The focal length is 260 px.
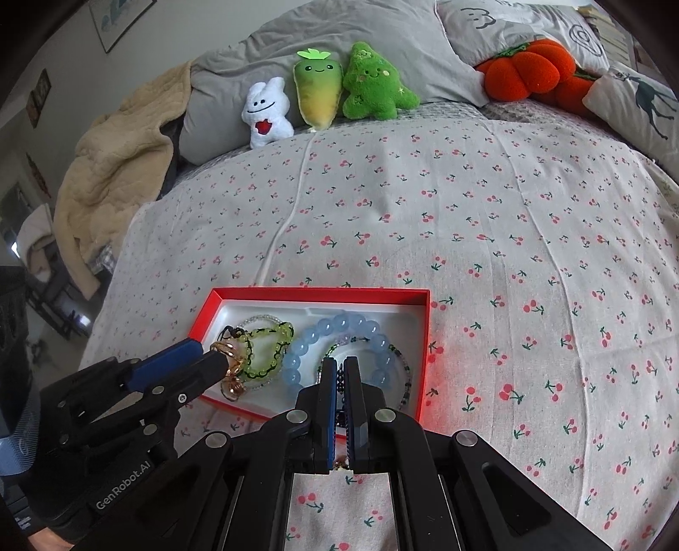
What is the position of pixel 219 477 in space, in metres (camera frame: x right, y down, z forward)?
(-0.032, 0.047, 0.051)

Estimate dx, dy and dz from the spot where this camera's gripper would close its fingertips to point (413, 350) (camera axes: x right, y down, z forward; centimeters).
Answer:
(4.1, -0.6, 1.8)

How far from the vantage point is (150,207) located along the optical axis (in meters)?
0.54

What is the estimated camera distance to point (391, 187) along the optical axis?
0.28 meters

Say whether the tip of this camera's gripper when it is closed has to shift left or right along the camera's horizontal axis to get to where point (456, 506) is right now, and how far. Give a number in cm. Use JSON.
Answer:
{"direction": "right", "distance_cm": 3.0}

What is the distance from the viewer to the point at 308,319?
184 millimetres

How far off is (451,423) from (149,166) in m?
0.96

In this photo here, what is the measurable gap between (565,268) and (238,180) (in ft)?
1.56

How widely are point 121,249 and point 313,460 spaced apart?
2.622 ft

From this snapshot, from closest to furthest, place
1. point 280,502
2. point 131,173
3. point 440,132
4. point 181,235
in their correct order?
point 280,502 → point 440,132 → point 181,235 → point 131,173

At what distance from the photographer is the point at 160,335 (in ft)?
0.87

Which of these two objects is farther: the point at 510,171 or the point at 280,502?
the point at 510,171

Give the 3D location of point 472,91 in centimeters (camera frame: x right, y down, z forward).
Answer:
(34.0, -53.4, 45.1)

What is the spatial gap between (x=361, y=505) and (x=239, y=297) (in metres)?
0.18

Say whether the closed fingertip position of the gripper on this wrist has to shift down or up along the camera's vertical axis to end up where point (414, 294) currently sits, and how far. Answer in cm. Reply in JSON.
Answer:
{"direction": "up", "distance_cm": 3.9}

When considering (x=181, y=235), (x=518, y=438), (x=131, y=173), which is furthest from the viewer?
(x=131, y=173)

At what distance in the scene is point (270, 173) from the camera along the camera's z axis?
0.37 m

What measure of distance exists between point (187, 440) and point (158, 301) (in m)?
0.23

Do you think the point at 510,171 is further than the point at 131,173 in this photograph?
No

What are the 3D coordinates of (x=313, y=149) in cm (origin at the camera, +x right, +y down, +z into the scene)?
(-4.4, -23.5, 36.4)

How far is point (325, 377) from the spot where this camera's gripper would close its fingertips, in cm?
2.9

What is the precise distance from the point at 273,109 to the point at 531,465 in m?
0.70

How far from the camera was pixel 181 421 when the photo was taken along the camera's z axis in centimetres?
19.2

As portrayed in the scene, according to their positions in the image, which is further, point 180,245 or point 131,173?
point 131,173

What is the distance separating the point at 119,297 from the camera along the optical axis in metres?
0.39

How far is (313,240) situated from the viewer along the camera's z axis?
27.1cm

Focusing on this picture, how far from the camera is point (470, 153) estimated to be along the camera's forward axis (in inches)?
10.92
